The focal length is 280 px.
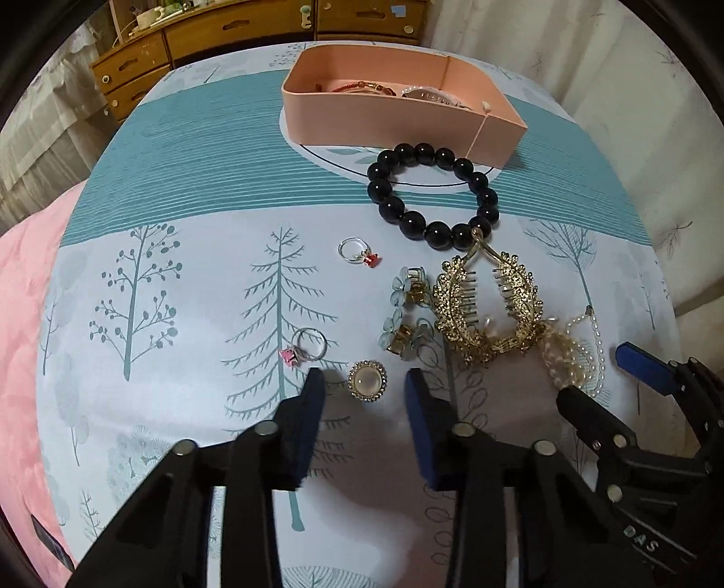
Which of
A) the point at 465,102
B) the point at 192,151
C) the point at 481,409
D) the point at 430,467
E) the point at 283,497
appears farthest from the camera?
the point at 465,102

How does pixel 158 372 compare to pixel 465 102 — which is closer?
pixel 158 372

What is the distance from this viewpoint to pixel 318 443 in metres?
0.118

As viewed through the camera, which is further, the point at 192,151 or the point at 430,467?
the point at 192,151

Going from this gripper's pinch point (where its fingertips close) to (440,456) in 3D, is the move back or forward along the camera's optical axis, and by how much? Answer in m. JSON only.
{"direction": "back", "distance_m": 0.061}

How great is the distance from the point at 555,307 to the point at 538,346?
0.034m

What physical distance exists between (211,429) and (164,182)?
0.184m

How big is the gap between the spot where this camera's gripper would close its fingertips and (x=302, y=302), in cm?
4.8

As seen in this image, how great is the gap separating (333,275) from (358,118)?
11.1 cm

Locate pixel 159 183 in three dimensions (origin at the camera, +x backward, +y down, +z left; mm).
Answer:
(-161, -98, 158)

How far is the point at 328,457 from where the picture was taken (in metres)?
0.117

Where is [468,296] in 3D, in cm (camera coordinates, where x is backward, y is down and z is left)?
(-14.8, -0.6, -6.1)

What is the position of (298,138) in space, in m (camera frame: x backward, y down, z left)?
(-0.173, -0.124, 0.045)

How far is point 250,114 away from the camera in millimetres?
192

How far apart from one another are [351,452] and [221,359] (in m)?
0.078

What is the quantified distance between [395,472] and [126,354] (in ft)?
0.539

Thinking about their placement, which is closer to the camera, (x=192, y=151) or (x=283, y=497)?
(x=283, y=497)

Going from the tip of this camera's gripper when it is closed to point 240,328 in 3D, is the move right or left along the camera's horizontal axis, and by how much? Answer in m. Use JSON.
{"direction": "left", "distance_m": 0.061}

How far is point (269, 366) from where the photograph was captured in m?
0.128

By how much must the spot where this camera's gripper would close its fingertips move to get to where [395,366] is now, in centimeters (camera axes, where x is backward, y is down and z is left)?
(-0.2, -0.6, -1.8)

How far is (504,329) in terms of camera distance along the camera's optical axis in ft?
0.470

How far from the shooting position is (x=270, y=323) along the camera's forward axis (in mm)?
135

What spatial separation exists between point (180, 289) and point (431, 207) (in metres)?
0.161

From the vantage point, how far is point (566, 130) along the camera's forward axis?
24.7 cm

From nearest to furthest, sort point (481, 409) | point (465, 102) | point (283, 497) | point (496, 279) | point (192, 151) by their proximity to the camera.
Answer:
point (283, 497)
point (481, 409)
point (496, 279)
point (192, 151)
point (465, 102)

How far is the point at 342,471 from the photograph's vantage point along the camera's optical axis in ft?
0.376

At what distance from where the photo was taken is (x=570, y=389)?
0.108m
